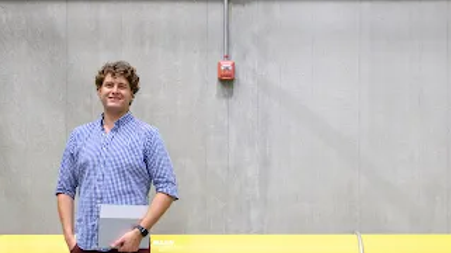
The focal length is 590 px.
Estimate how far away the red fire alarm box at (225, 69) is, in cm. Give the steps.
Edge pixels: (226, 59), (226, 80)
Real span ≈ 10.6 cm
Apparent span = 80 − 59 = 21 px
Depth = focal length × real span ÷ apparent span = 590 × 10.6 ÷ 21 = 297.8 cm
